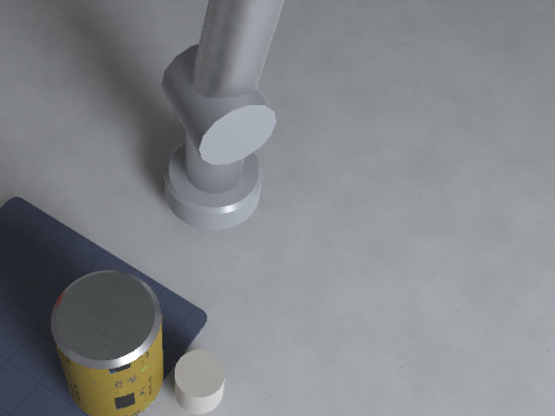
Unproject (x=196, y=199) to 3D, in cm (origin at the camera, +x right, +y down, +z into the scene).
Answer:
(-7.1, -0.7, 68.8)

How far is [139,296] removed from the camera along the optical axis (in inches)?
21.40

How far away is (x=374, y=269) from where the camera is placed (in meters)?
0.71

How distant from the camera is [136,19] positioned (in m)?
0.85

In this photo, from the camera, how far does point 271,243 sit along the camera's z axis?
2.336 ft

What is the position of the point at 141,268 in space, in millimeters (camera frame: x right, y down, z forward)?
(-118, 52, 684)

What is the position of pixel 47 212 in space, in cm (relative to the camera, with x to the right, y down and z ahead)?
(-20.6, 0.4, 70.5)

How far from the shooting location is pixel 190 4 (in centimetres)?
87.6

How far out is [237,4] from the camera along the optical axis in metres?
0.53

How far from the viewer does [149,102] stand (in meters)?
0.79

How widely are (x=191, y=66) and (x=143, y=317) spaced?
0.20 m

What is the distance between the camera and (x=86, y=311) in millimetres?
533

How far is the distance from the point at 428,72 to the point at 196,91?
13.47 inches

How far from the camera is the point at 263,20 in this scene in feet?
1.77
